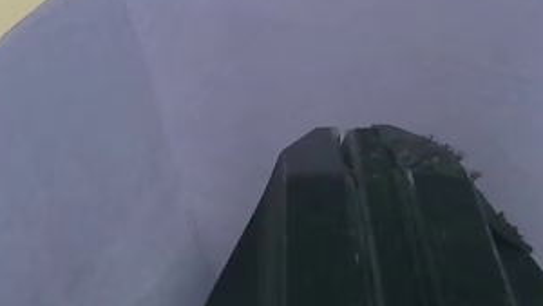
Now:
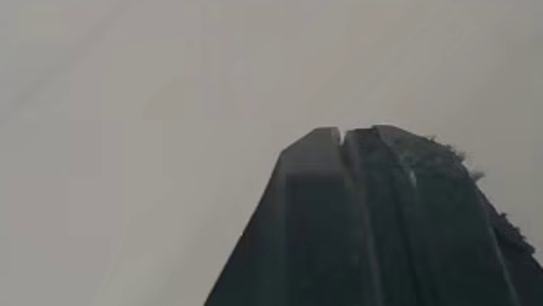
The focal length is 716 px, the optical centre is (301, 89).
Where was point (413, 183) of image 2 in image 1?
on the gripper
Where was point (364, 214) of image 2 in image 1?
on the gripper
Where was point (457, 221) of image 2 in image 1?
on the gripper
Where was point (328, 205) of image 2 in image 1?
on the gripper
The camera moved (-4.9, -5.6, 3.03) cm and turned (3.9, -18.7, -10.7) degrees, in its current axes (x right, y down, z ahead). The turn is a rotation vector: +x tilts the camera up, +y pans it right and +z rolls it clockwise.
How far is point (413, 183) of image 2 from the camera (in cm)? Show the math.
Match in image 1: it moves with the camera, so can't triangulate
Depth by eye ≈ 7.1 cm
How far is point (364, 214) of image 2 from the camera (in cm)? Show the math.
Match in image 1: it moves with the camera, so can't triangulate
Depth by eye ≈ 6.8 cm
